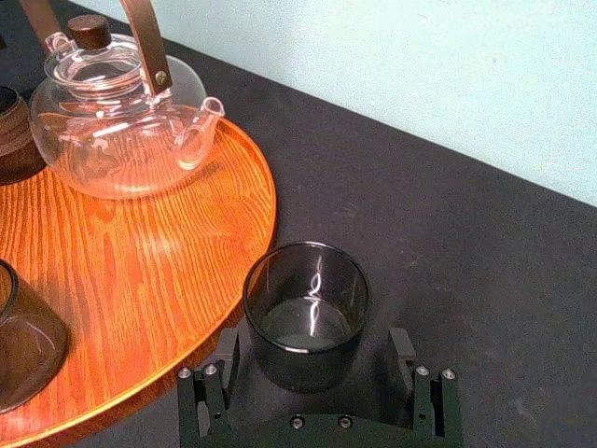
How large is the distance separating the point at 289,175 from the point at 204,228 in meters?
0.094

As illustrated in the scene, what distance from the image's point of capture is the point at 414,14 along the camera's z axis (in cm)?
31.7

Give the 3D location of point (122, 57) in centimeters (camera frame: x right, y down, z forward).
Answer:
(-13.1, -12.6, 26.7)

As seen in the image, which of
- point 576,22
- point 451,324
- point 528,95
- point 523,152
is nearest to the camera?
point 451,324

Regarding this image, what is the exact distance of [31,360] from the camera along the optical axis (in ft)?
0.637

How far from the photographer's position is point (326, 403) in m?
0.203

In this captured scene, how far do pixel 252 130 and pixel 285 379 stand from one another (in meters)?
0.266

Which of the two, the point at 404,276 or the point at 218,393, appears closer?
the point at 218,393

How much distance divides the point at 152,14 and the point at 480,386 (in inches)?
11.78

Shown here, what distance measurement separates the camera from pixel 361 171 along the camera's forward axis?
13.27 inches

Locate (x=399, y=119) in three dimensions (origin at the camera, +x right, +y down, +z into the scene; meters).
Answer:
(0.104, -0.116, 0.386)

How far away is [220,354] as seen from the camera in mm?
162

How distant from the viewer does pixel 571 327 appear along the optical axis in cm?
23.4

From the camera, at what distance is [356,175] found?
0.334m

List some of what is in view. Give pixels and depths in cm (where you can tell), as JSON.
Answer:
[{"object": "dark cylindrical glass", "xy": [307, 322]}, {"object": "round orange-brown wooden tray", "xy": [169, 262], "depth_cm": 26.5}]

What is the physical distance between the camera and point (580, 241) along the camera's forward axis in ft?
0.928

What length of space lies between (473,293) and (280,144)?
22.1cm

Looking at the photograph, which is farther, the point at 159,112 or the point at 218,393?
the point at 159,112
